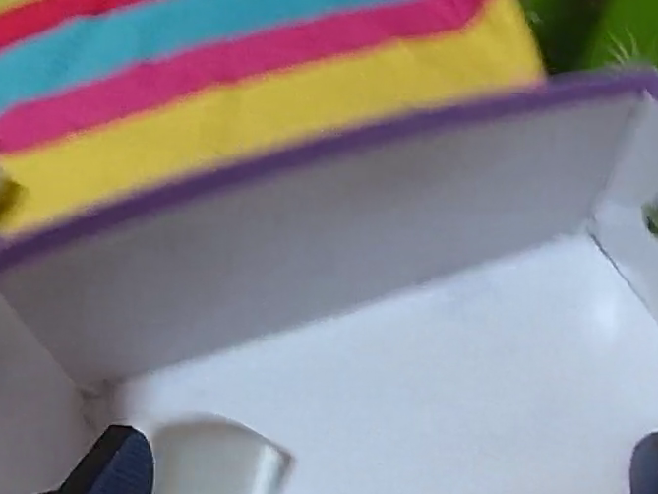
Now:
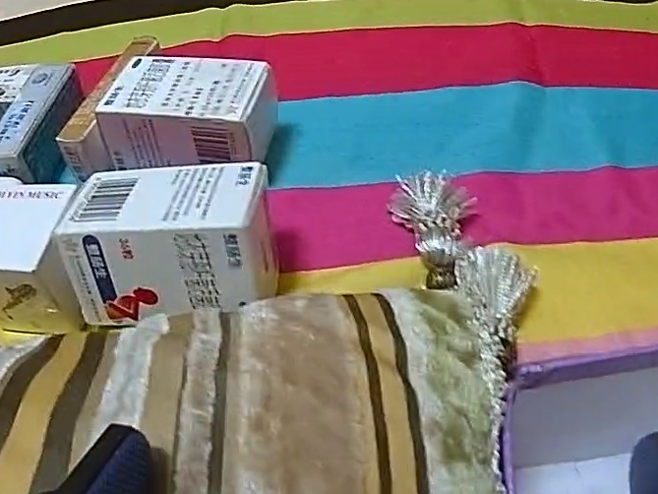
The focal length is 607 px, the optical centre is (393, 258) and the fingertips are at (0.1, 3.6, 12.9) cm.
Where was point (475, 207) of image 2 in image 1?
out of view
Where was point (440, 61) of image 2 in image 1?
[22, 27]
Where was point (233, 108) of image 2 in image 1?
out of view
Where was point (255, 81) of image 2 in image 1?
out of view
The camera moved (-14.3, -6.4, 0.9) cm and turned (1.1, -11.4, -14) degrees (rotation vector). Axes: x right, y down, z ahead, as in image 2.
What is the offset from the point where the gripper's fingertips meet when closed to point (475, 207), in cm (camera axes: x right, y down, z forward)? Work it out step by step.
Same point in image 1: out of view, so can't triangulate
Estimated depth: about 24.4 cm
Right of the camera = (x - centre x) * depth / focal length = (475 - 393) * 24.4 / 607 = 3.3 cm
Down from the camera = (y - centre y) * depth / focal length = (207 - 258) * 24.4 / 607 = -2.1 cm
From the fingertips = (right, down, depth) - fingertips = (3.3, -2.1, 24.4) - (0.1, 3.6, 12.9) = (3.2, -5.7, 11.5) cm
Between the fingers? no
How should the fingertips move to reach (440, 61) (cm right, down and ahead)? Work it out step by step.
Same point in image 1: (22, 27)
Lens distortion: too large to triangulate
Estimated depth: about 31.3 cm
Right of the camera: about 2.5 cm
Down from the camera: about -10.5 cm
From the fingertips = (right, down, depth) - fingertips = (2.5, -10.5, 31.3) - (0.1, 3.6, 12.9) = (2.4, -14.1, 18.4) cm
Between the fingers? no
